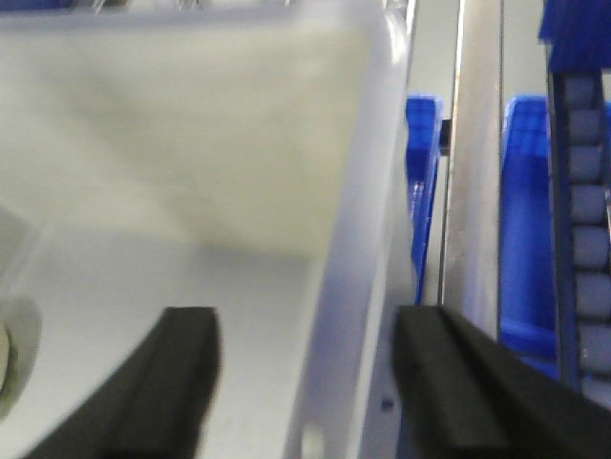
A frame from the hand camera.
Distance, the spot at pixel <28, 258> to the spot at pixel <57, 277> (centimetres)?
Roughly 4.3 centimetres in a straight line.
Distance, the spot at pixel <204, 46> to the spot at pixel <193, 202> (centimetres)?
Roughly 14.2 centimetres in a straight line.
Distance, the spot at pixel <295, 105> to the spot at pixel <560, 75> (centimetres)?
Roughly 28.0 centimetres in a straight line.
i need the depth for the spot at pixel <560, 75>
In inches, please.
That's 15.2 inches.
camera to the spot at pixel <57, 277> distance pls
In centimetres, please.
It's 40.1 centimetres away.
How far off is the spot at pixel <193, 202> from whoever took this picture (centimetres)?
Looks like 32.5 centimetres.
